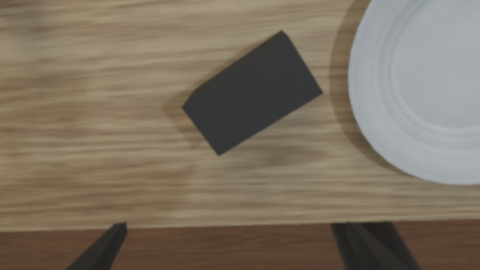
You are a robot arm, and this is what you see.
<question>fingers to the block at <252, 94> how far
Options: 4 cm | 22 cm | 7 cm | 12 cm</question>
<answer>12 cm</answer>
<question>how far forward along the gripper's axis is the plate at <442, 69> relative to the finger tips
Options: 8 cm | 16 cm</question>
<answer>16 cm</answer>
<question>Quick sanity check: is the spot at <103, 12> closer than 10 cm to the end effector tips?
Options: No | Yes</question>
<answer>No</answer>
